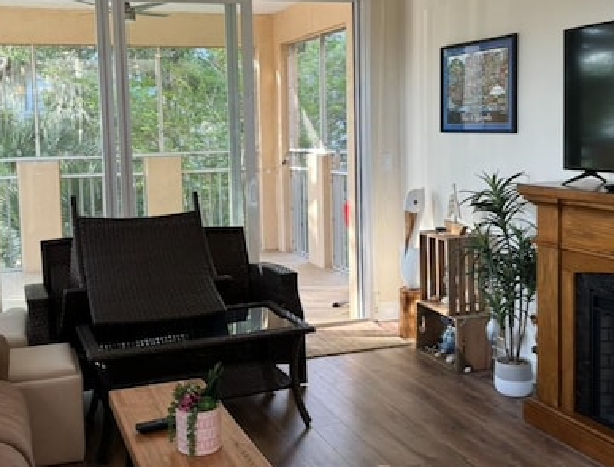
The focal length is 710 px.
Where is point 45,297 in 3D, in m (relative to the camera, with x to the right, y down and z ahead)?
(-1.32, 0.33, 3.50)

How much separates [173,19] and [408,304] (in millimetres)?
2383

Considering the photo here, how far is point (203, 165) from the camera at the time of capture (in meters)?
4.70

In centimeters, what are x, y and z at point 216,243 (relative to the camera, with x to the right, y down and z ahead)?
(-53, 6, 411)

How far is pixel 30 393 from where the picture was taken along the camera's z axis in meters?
2.85

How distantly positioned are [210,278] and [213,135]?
1.35 metres

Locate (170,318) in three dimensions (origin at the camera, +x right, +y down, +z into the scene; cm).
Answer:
(-66, 41, 340)

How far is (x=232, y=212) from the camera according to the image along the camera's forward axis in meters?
4.81

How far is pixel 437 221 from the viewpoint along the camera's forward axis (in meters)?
4.82

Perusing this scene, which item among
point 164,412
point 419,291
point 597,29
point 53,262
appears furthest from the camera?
point 419,291

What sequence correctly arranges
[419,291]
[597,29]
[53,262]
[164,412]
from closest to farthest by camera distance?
[164,412] → [597,29] → [53,262] → [419,291]

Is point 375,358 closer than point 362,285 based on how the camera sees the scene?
Yes

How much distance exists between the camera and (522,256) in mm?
3734

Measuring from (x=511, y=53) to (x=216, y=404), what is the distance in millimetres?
2727

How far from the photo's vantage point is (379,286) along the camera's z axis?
523 cm

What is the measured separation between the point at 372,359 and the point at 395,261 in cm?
107

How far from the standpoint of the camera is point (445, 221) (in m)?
4.62

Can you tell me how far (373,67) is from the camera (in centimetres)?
499

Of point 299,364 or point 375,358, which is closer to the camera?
point 299,364

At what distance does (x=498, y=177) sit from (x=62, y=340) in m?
2.59

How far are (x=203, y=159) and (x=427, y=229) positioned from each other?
1.58 metres

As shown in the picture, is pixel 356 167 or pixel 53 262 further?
pixel 356 167

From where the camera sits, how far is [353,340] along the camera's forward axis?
475 cm
